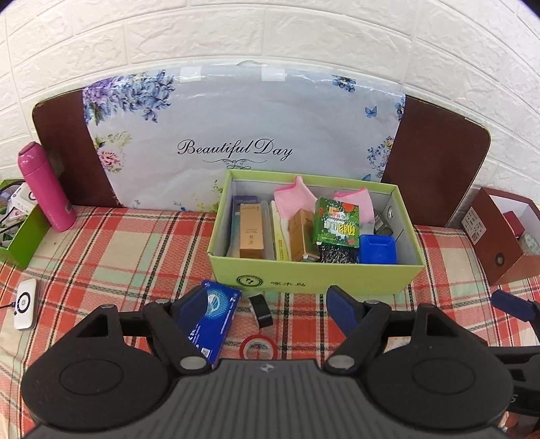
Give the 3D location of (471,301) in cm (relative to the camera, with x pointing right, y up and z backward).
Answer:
(37.6, -13.3, -32.8)

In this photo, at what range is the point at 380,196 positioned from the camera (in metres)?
0.394

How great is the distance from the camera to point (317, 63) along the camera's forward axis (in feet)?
0.900

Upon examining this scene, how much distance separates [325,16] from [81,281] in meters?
0.533

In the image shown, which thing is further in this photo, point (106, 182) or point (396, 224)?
point (106, 182)

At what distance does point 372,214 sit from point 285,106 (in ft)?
0.669

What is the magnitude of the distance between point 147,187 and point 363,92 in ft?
1.260

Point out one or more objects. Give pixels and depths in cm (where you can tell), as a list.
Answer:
- glossy blue packet (212,314)
- red-rimmed tape ring (259,348)
- green cardboard box (314,277): 30.5 cm
- black tape roll (262,309): 30.1 cm

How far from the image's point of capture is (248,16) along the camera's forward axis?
0.228m

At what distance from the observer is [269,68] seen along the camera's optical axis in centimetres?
27.3

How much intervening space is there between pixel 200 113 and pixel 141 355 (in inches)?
12.77

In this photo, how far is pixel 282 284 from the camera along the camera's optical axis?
327mm

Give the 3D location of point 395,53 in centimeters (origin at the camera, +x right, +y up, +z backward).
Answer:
(17.6, 23.9, -24.6)

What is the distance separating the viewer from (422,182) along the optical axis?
0.378 m

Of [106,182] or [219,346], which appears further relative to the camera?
[106,182]

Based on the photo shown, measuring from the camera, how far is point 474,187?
39.6 cm

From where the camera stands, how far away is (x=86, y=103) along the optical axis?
0.283 metres

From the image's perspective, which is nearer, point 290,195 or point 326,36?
point 326,36
